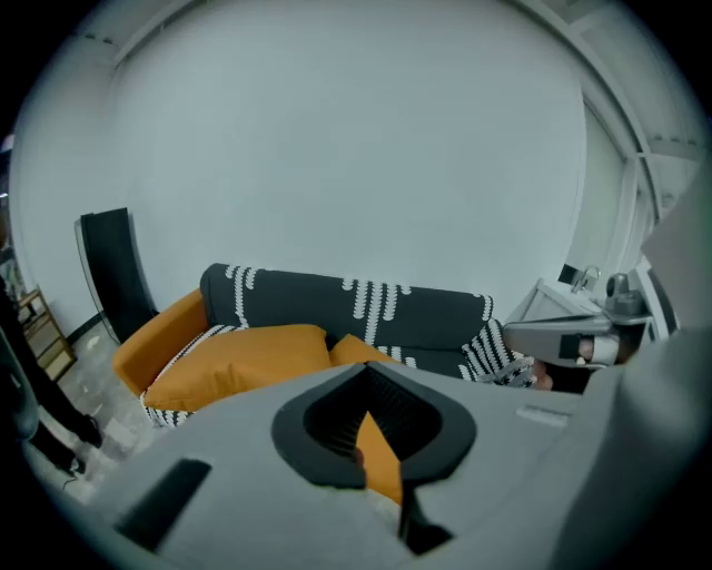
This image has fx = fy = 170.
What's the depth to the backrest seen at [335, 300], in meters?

Approximately 0.726 m.

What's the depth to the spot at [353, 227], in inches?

Approximately 26.8 in.

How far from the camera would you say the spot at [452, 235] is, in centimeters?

Approximately 67.4 cm.

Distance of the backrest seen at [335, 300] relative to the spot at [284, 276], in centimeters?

Approximately 26.1 cm.

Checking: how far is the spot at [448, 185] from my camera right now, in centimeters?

Approximately 59.0 cm.

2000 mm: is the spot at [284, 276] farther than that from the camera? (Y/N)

N.

